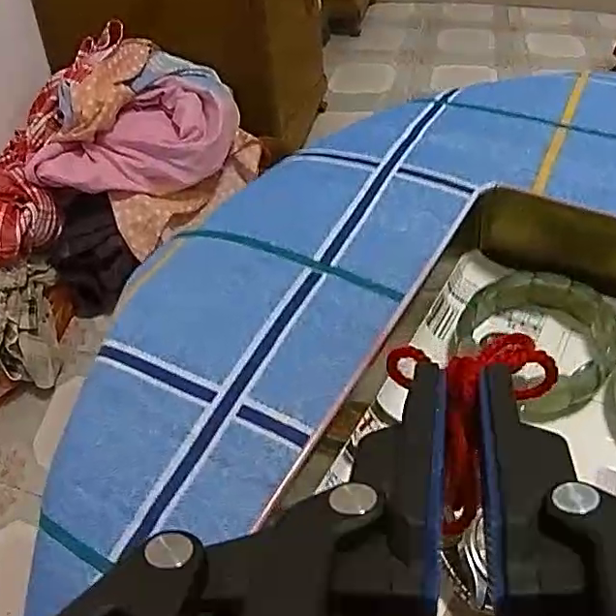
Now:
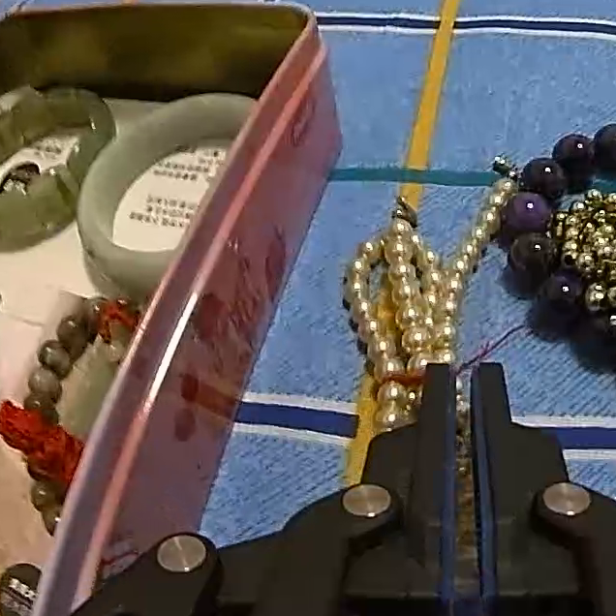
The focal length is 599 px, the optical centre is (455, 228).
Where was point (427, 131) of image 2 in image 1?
out of view
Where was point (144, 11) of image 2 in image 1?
out of view
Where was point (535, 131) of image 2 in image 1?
out of view
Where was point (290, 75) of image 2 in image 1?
out of view
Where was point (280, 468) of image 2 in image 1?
out of view
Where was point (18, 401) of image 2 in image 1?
hidden
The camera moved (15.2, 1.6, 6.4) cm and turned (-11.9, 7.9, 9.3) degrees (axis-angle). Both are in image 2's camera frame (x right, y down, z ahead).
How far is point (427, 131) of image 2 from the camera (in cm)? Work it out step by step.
In image 1: out of view, so can't triangulate
Depth ≈ 19.3 cm
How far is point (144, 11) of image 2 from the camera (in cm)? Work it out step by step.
In image 1: out of view, so can't triangulate
Depth ≈ 16.7 cm
